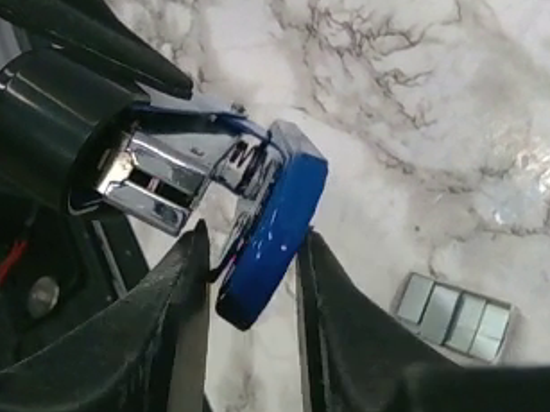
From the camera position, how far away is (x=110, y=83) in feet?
0.45

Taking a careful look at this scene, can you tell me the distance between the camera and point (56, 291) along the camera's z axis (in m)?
0.51

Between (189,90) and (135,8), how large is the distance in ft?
1.50

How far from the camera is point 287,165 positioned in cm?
13.4

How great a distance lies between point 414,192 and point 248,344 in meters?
0.13

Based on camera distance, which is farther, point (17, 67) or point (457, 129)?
point (457, 129)

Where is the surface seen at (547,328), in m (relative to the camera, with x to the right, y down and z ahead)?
(0.123, 0.055, 0.320)

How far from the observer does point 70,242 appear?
515 millimetres

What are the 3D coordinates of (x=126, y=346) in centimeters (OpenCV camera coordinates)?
(-1.8, 1.7, 8.8)

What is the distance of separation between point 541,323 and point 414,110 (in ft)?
0.45

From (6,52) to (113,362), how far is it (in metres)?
0.66

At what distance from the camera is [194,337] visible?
11.7 cm

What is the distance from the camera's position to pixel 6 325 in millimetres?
528

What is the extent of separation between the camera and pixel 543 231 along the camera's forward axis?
33.5 cm

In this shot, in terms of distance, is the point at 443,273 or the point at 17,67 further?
the point at 443,273

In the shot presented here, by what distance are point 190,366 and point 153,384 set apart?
3.1cm

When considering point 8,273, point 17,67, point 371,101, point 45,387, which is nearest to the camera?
point 45,387

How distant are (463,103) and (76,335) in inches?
12.74

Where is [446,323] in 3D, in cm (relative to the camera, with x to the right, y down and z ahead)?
(8.1, 5.5, 33.5)

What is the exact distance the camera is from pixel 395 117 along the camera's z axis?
1.322 feet

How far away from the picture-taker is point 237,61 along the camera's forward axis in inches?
19.36

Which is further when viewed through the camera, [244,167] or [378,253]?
[378,253]

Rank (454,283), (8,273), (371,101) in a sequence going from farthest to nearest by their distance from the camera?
1. (8,273)
2. (371,101)
3. (454,283)
